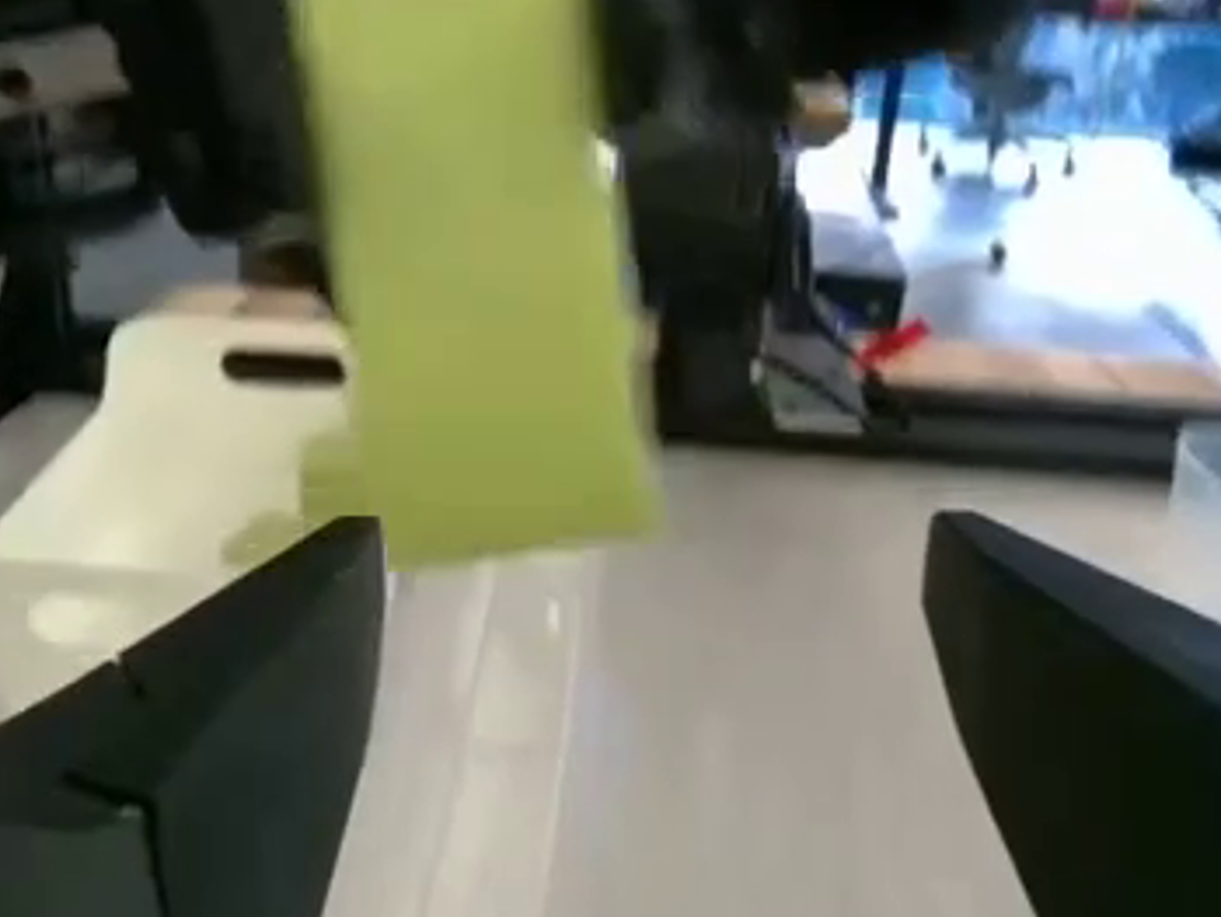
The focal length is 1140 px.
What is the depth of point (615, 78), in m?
0.119
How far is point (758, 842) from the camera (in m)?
0.346
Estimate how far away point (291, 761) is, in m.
0.080
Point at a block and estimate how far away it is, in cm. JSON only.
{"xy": [472, 245], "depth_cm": 11.4}
